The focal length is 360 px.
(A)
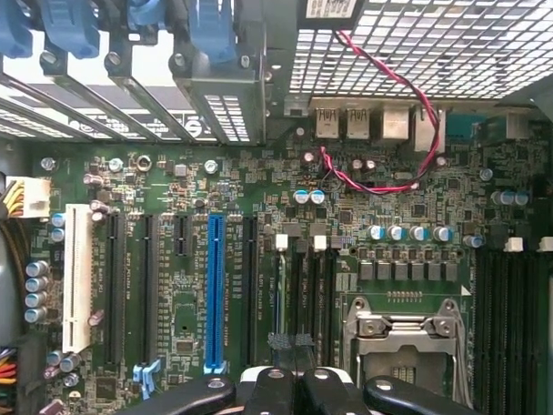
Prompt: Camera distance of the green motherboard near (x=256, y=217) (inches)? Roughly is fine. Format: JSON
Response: {"value_in": 8}

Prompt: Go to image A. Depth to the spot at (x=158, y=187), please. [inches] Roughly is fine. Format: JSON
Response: {"value_in": 9}

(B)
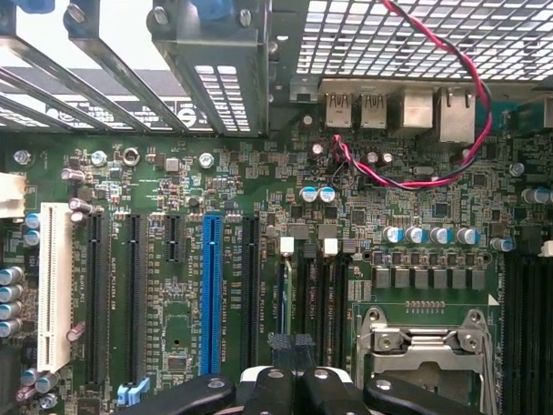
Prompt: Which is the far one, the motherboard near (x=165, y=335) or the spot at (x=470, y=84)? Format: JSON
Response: {"value": "motherboard near (x=165, y=335)"}

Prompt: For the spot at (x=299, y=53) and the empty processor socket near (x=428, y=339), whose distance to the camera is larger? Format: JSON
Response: {"value": "empty processor socket near (x=428, y=339)"}

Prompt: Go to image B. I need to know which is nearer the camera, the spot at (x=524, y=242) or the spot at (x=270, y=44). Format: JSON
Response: {"value": "spot at (x=270, y=44)"}

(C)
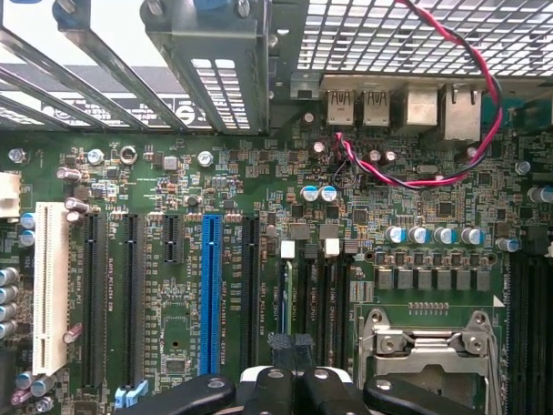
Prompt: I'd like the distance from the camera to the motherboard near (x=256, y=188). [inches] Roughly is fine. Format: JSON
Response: {"value_in": 8}

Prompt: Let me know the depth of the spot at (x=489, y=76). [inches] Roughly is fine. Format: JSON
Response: {"value_in": 4}

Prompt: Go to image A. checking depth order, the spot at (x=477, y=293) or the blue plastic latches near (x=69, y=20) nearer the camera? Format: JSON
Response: {"value": "blue plastic latches near (x=69, y=20)"}

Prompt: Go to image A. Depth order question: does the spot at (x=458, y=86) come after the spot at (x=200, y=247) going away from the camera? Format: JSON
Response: {"value": false}

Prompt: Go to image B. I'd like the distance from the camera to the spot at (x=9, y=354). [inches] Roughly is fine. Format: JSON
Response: {"value_in": 7}

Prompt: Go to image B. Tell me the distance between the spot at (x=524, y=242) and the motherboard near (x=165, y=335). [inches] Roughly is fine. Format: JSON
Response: {"value_in": 8}

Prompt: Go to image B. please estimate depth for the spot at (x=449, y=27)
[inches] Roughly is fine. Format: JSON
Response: {"value_in": 5}

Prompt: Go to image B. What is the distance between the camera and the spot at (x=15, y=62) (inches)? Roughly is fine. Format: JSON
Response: {"value_in": 4}

